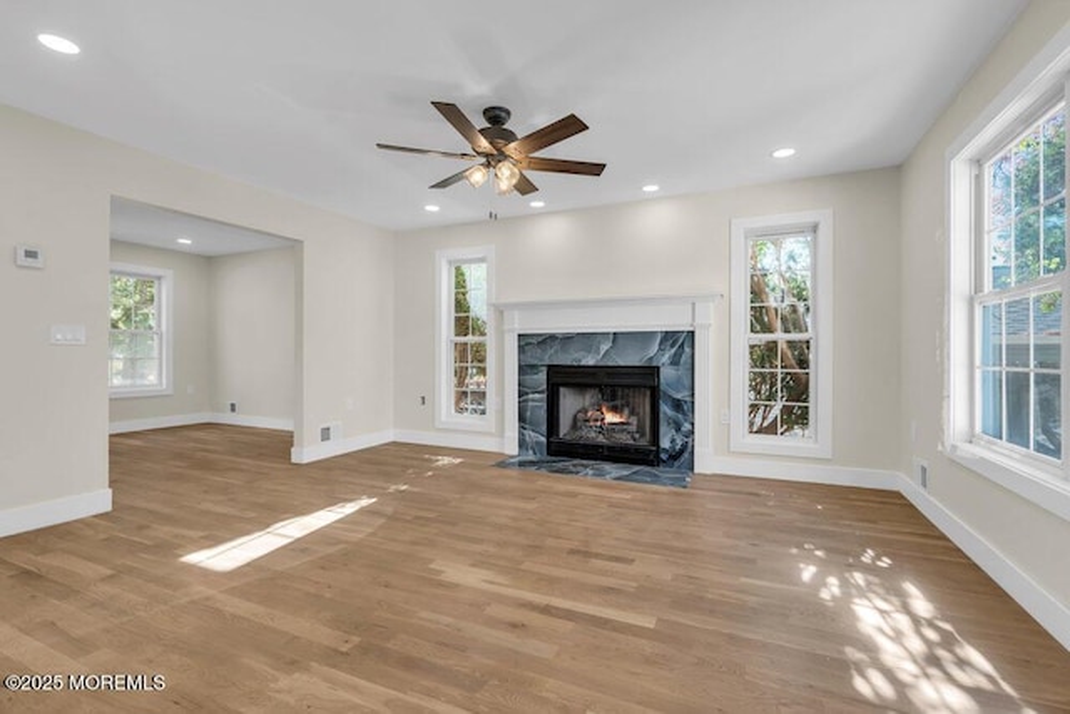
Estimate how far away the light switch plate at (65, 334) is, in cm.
314.6
